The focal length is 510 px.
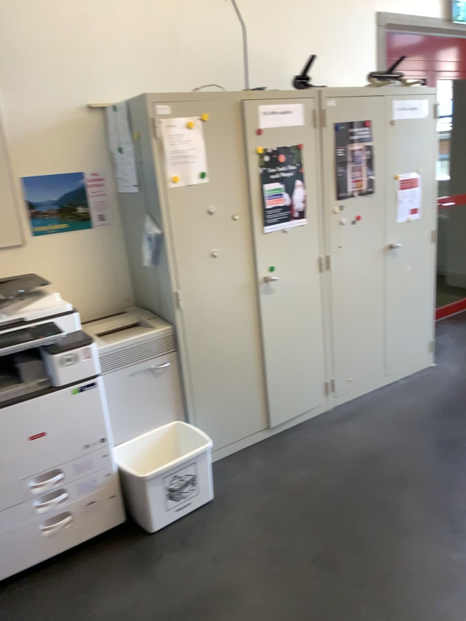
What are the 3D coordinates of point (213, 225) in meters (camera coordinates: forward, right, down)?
(2.56, -0.09, -0.39)

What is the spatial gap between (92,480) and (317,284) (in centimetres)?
162

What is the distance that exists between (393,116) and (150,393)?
85.2 inches

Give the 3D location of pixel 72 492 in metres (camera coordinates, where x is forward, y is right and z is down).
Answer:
(2.19, -0.68, 0.80)

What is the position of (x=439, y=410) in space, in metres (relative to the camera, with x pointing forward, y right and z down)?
(3.15, 1.27, 0.65)

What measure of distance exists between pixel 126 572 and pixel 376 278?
2.19 meters

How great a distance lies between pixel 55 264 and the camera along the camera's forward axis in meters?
2.67

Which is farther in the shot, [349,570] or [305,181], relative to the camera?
[305,181]

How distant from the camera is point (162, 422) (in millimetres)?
2629

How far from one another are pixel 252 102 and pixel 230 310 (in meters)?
1.05

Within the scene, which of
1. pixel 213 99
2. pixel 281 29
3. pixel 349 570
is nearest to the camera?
pixel 349 570

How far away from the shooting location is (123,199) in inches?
109

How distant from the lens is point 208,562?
2109 mm

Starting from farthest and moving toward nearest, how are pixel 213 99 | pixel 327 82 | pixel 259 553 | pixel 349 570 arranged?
pixel 327 82 → pixel 213 99 → pixel 259 553 → pixel 349 570

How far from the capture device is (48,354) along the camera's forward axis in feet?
6.86

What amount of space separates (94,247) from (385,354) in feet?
6.65

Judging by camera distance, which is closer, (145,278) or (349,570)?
(349,570)

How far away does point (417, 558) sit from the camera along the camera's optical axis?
2029mm

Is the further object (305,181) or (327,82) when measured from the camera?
(327,82)

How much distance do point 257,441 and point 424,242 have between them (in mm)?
1740

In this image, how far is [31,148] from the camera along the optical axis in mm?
2488

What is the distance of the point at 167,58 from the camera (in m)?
2.80

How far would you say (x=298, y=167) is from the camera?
277cm
